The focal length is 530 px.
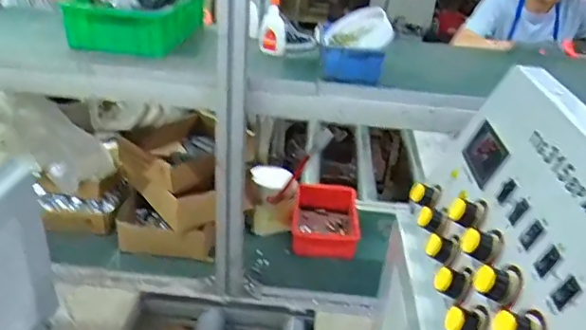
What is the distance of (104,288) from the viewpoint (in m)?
0.94

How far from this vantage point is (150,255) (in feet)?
3.29

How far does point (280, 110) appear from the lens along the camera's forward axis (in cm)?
80.6

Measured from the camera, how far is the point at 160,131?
1.10 meters

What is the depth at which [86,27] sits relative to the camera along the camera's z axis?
0.81 m

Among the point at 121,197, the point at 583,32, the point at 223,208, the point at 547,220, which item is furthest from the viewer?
the point at 583,32

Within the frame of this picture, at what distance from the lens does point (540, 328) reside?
33.5 centimetres

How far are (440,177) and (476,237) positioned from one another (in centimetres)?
109.1

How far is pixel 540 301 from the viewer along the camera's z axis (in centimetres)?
34.3

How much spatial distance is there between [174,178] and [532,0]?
1419mm

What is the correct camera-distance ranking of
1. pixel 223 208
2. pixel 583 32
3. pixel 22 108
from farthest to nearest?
pixel 583 32 → pixel 22 108 → pixel 223 208

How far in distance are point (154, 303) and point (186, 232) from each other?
139 mm

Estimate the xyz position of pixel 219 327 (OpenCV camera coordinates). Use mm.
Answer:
(-125, 276, 897)

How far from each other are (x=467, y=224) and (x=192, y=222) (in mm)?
603

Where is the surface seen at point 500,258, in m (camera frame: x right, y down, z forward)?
(0.159, 0.071, 0.405)

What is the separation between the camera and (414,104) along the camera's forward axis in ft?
2.52

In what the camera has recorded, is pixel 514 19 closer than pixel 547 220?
No

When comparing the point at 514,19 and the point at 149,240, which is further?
the point at 514,19

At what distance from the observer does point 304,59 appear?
2.899 ft

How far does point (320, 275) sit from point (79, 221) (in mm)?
474

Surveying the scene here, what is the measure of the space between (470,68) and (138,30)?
543 mm

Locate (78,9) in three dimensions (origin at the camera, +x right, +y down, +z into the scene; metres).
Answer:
(-0.328, -0.236, 0.807)
